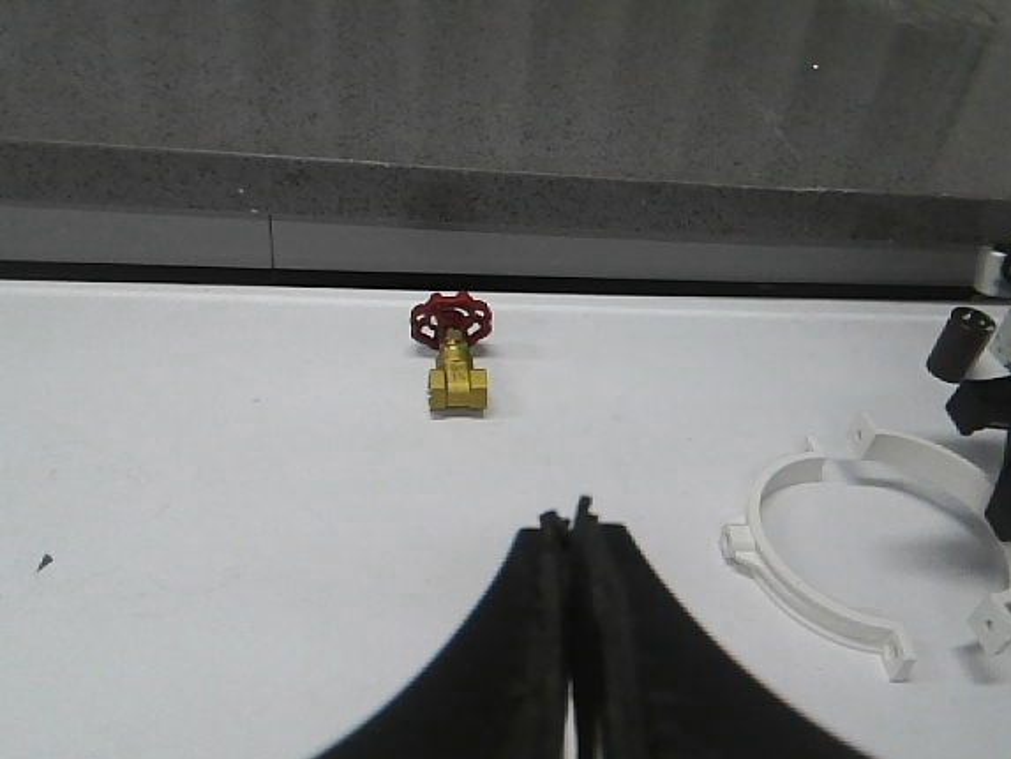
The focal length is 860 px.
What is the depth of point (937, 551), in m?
0.486
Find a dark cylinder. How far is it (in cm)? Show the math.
Pixel: (971, 327)
Edges: (942, 378), (978, 311)
Apparent size = sqrt((978 - 942)**2 + (378 - 311)**2) = 76 px
Real size ~ 5.1 cm
Distance = focal length * real size / apparent size = 860 * 5.1 / 76 = 57.7 cm
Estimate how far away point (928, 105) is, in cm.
79.5
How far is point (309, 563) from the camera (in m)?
0.421
